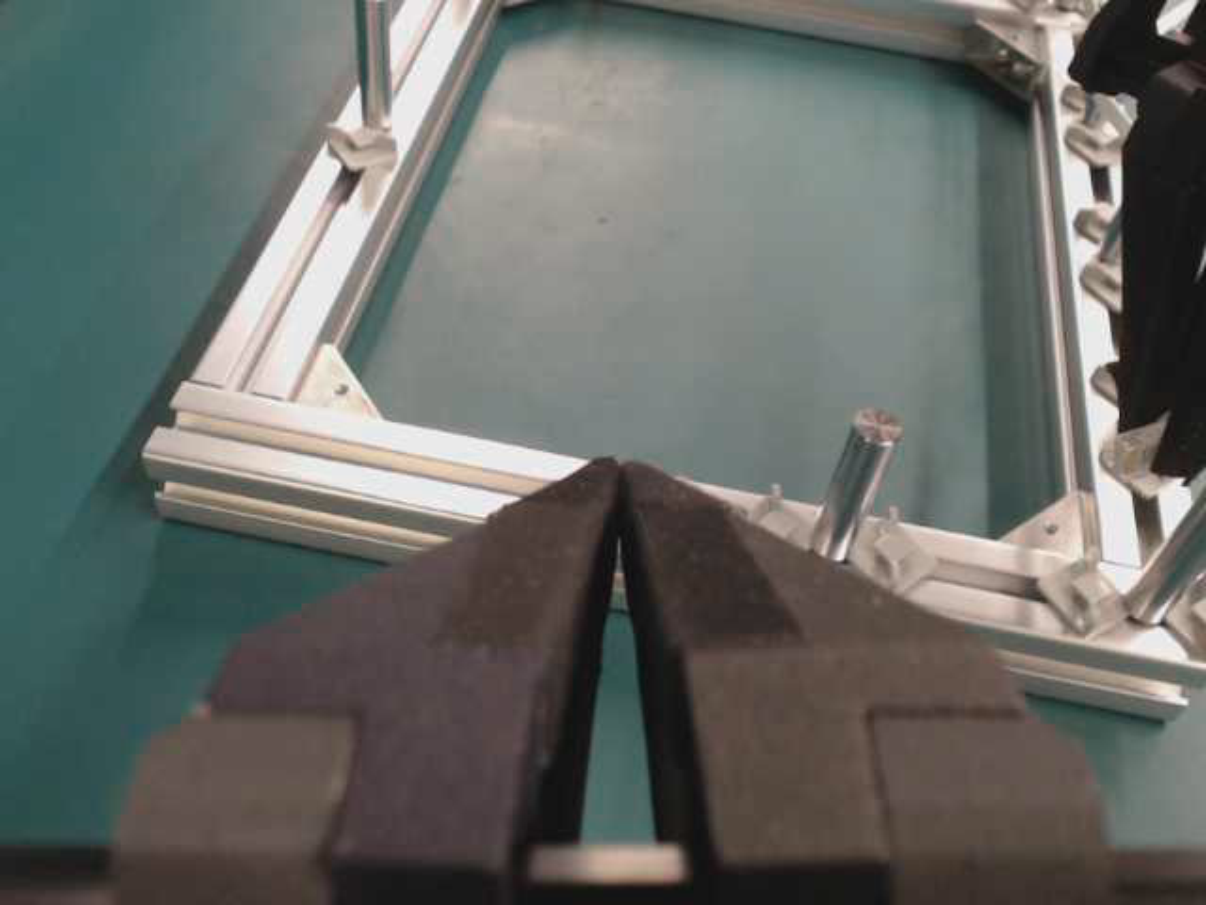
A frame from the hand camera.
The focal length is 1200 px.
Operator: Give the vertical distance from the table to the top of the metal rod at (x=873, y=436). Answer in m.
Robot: Its top is 0.077 m up.
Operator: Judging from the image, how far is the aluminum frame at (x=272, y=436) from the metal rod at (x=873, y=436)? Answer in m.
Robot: Somewhere around 0.171 m.
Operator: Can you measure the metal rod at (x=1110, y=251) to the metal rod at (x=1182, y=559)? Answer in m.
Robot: Straight line: 0.152 m.
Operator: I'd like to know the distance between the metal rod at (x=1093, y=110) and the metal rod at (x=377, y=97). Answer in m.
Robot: About 0.281 m.
